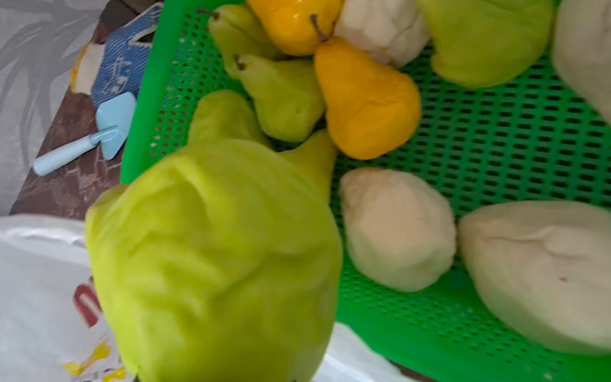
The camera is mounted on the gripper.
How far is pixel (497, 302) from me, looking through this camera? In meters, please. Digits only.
0.256

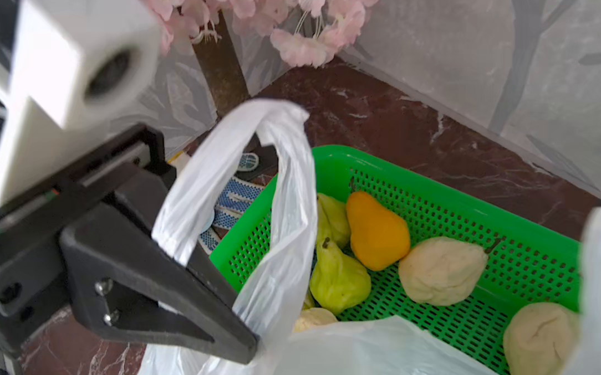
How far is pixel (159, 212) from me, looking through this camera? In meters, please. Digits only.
0.147

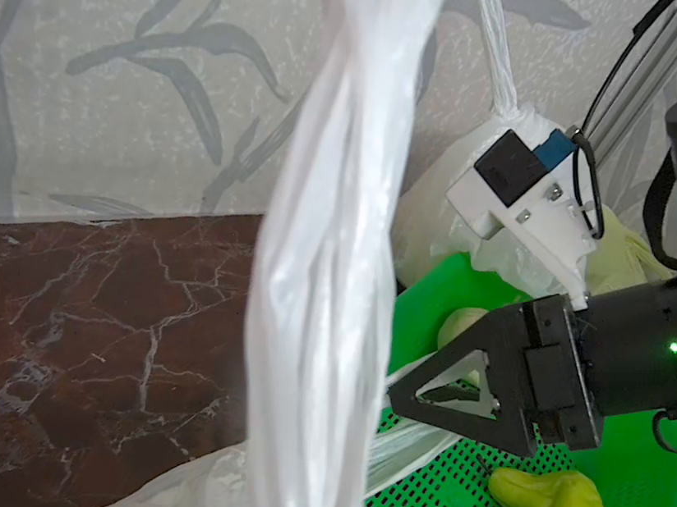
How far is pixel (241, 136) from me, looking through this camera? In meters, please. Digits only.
0.607

